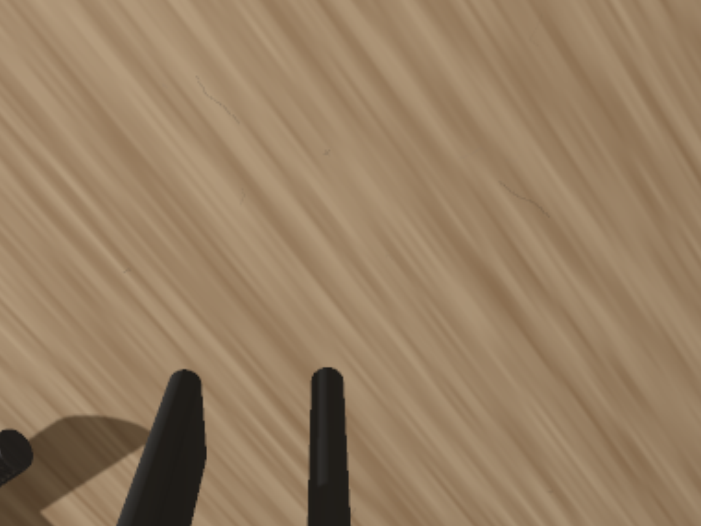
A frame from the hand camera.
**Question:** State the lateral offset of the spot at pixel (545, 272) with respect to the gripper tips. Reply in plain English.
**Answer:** Roughly 64 mm right.

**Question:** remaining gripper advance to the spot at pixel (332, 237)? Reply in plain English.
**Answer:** I'd say 81 mm.

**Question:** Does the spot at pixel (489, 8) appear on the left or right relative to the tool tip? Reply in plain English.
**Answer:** Right, judging by the image.

